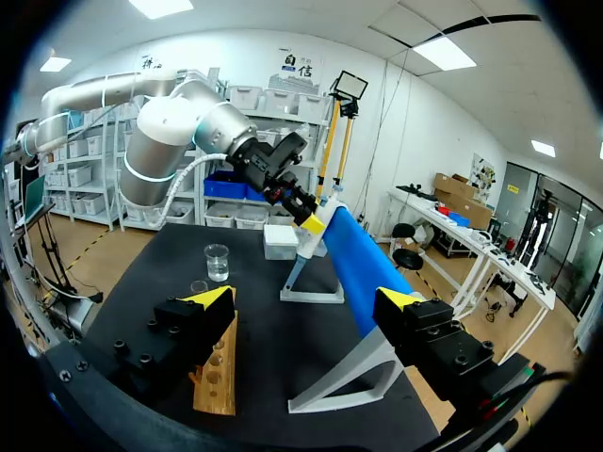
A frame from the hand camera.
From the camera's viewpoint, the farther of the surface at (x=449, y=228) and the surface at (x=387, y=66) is the surface at (x=387, y=66).
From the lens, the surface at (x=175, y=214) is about 6.0 ft away.
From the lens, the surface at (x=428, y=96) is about 7.3 ft away.
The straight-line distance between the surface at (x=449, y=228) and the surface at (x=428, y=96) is 7.5 ft.
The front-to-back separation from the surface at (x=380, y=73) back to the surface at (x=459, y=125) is 1.6 ft.
